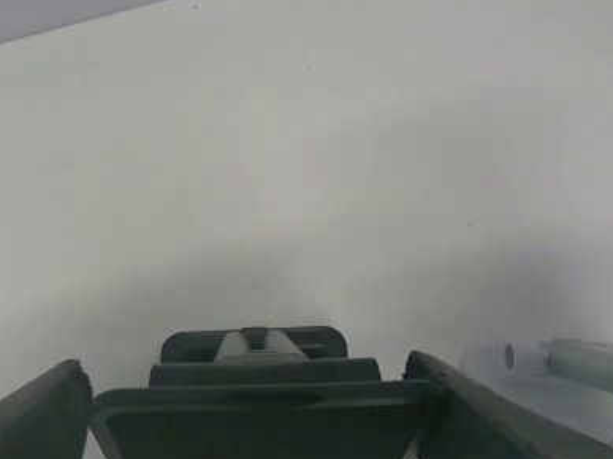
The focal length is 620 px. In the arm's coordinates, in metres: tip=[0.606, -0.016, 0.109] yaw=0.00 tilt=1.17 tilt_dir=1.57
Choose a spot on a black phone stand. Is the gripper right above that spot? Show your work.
Black phone stand: pixel (260, 456)
Where the gripper would land: (248, 370)
Error right in the image ≈ 0.002 m
Error up in the image ≈ -0.021 m
Image right, in the arm's axes = (cos(yaw), sin(yaw)) = (cos(0.00), sin(0.00)) = (1.000, 0.000)
Image up, in the arm's axes = (-sin(yaw), cos(yaw)) = (0.000, 1.000)
Move = error right × image right + error up × image up = 0.002 × (1.000, 0.000) + (-0.021) × (0.000, 1.000) = (0.002, -0.021) m
New position = tip + move = (0.606, -0.016) + (0.002, -0.021) = (0.608, -0.037) m
Length of the move = √(0.002² + (-0.021)²) = 0.021 m
Lined up (within 0.02 m)? 0.021 ≥ 0.02, so no
